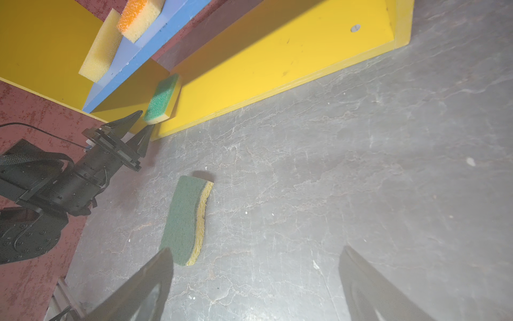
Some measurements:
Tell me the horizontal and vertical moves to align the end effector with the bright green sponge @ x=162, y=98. Left: 21.3 cm / up: 1.5 cm
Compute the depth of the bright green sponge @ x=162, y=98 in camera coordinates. Roughly 41.7 cm
